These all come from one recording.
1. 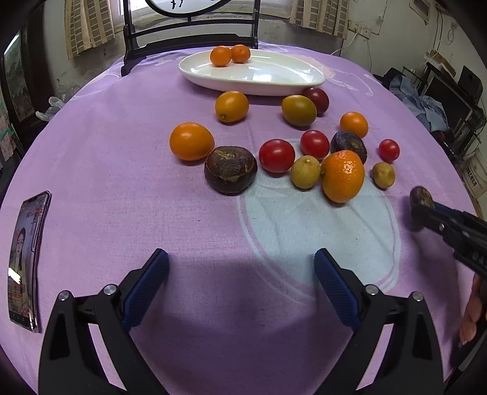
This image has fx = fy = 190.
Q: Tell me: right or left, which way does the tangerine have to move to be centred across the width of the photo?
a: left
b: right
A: a
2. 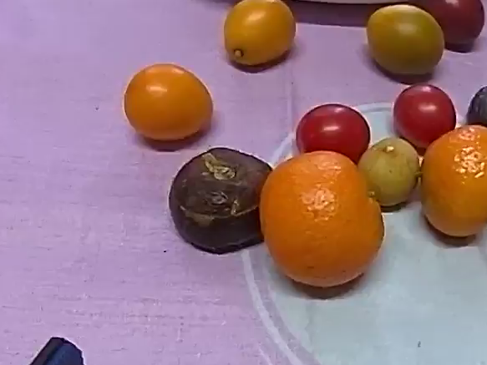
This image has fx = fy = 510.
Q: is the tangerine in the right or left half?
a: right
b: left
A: a
